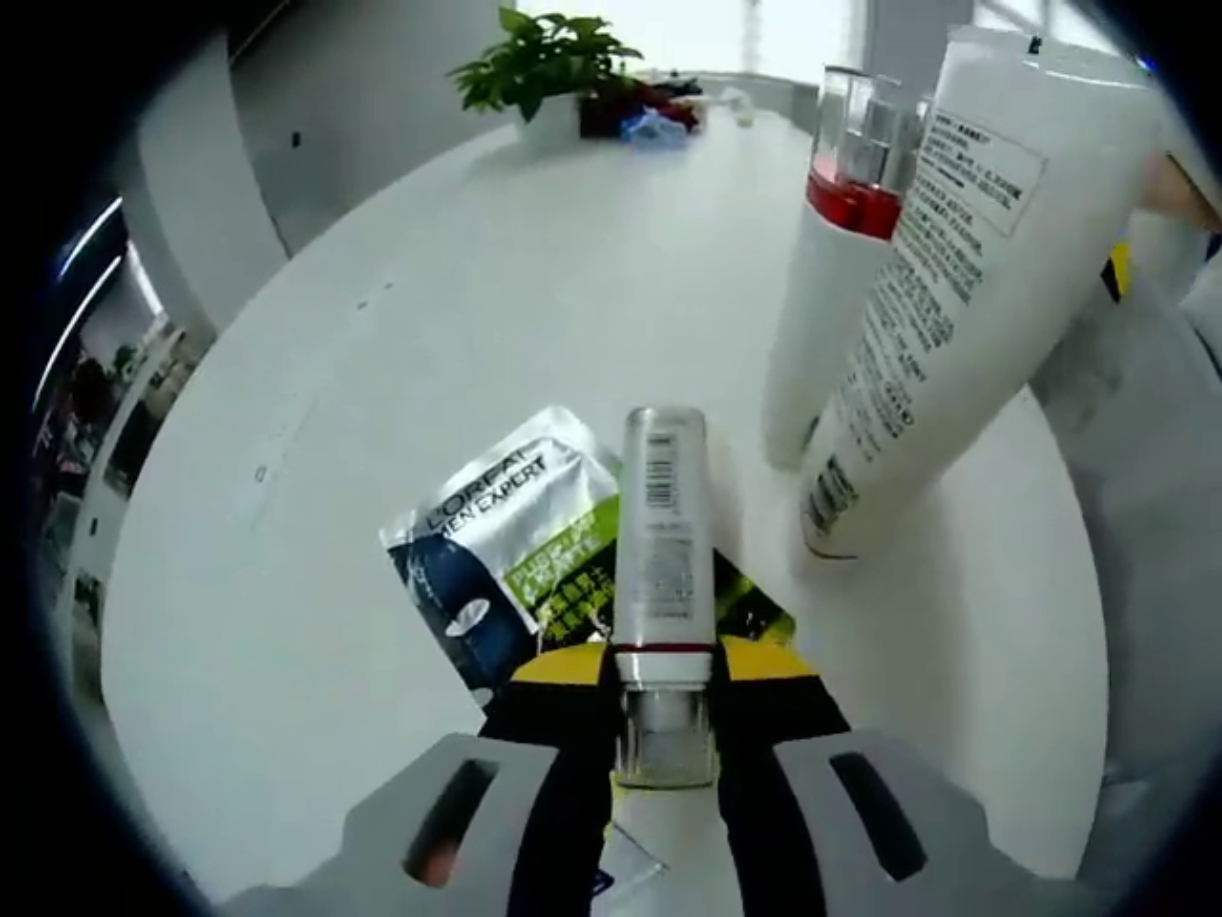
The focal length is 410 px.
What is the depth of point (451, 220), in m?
0.411
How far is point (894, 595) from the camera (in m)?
0.149
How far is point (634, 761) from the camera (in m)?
0.088
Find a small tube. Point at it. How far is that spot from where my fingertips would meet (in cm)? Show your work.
Where the fingertips would meet: pixel (641, 627), depth ≈ 12.4 cm
Small tube: pixel (663, 635), depth ≈ 10.2 cm
Ahead = object depth − fingertip depth = 10.2 − 12.4 = -2.2 cm
Right of the fingertips ≈ 0.6 cm
Down from the fingertips ≈ -0.7 cm
Distance = √(ahead² + right² + down²) = √((-2.2)² + 0.6² + (-0.7)²) = 2.4 cm
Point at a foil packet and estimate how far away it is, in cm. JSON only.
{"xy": [503, 558], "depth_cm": 16.4}
